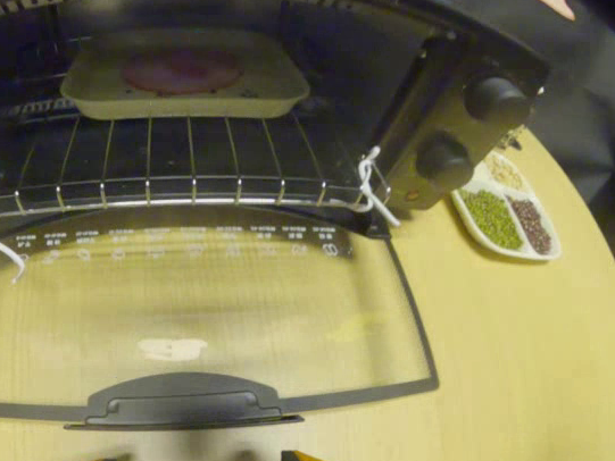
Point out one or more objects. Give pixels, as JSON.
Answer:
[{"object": "oven", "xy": [190, 92]}]

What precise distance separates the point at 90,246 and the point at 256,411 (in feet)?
0.49

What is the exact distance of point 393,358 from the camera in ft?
0.69

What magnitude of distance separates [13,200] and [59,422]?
14.6 cm

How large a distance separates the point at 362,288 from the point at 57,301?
0.19 metres

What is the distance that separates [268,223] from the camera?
9.57 inches

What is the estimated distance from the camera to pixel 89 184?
0.568ft

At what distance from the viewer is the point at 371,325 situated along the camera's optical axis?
8.60 inches

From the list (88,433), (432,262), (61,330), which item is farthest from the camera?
(432,262)

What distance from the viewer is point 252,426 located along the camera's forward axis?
0.16 m

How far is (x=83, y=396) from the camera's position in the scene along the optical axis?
0.14 m

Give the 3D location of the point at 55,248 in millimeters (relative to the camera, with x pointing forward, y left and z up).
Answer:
(184, 153, -6)

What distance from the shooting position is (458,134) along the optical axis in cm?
19.7

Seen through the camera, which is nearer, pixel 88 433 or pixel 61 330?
pixel 88 433

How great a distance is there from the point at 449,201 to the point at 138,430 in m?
0.32

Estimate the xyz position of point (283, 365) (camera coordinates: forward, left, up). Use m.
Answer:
(0.185, 0.010, -0.082)

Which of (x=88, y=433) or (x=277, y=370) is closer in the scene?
(x=88, y=433)

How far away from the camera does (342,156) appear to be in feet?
0.73
